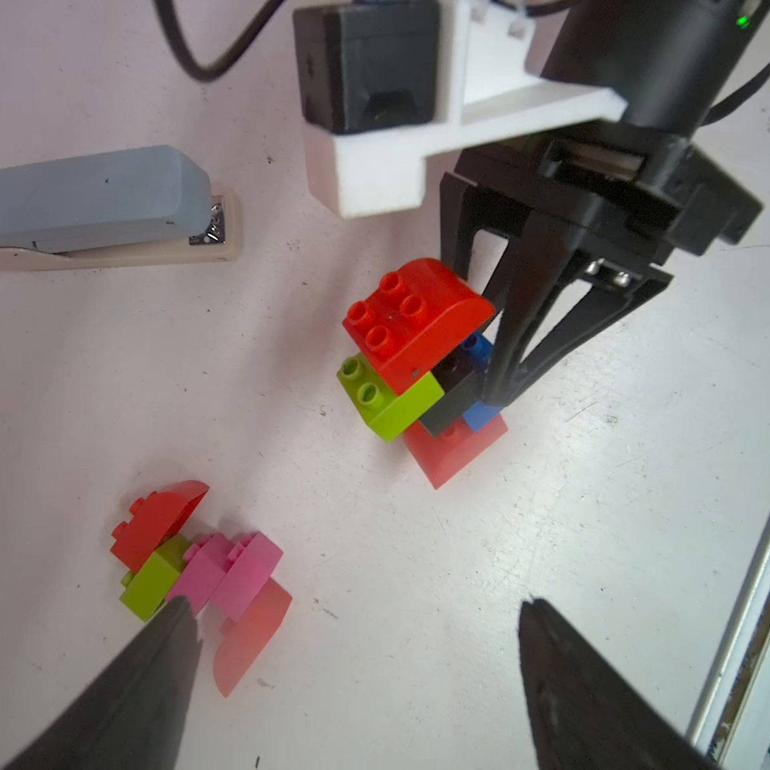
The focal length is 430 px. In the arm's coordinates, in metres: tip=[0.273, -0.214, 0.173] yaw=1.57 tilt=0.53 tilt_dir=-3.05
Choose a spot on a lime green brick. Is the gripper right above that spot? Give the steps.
Lime green brick: pixel (151, 584)
Going straight down, the gripper lands at: (366, 487)
Error right in the image ≈ -0.114 m
Error up in the image ≈ -0.044 m
Image right, in the arm's axes = (cos(yaw), sin(yaw)) = (cos(1.57), sin(1.57)) = (0.001, 1.000)
Image up, in the arm's axes = (-sin(yaw), cos(yaw)) = (-1.000, 0.001)
Move = error right × image right + error up × image up = -0.114 × (0.001, 1.000) + (-0.044) × (-1.000, 0.001) = (0.044, -0.114) m
New position = tip + move = (0.273, -0.214) + (0.044, -0.114) = (0.317, -0.328) m
Length of the move = √(0.044² + (-0.114)²) = 0.122 m
Lined up (within 0.02 m)? 0.122 ≥ 0.02, so no
